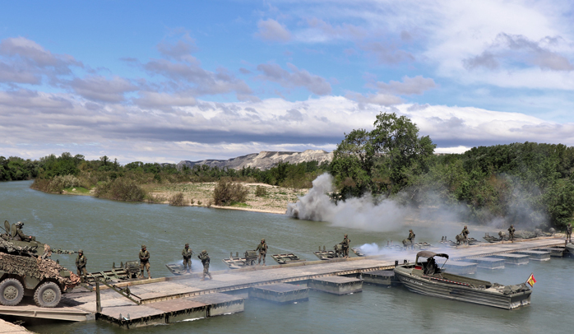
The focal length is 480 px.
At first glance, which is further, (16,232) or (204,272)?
(204,272)

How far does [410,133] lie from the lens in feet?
241

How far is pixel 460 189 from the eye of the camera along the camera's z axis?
224 feet

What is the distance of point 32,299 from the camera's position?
19.3 m

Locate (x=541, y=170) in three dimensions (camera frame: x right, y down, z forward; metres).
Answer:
(31.42, 0.47, 60.79)

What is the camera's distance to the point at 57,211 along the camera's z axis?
68.2 meters

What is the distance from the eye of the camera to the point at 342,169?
237 feet

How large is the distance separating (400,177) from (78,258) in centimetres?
5682

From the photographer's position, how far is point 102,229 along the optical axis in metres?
51.6

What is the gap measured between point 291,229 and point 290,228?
2.78 ft

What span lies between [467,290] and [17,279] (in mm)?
21761

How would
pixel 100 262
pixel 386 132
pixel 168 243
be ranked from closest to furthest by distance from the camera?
pixel 100 262 < pixel 168 243 < pixel 386 132

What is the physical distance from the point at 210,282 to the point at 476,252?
25075mm

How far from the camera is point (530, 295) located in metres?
28.4

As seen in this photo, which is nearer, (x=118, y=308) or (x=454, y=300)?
(x=118, y=308)

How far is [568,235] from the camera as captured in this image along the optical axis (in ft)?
162

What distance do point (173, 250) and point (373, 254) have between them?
16.5 meters

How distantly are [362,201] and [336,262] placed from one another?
127 ft

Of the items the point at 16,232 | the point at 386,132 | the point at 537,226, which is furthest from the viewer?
the point at 386,132

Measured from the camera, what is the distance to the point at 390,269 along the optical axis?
1295 inches

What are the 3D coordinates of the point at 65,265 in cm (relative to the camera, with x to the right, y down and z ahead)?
(-1545, 686, 3331)

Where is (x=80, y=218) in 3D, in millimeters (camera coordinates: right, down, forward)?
(-26463, 6585, 61191)

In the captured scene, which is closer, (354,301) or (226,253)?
(354,301)
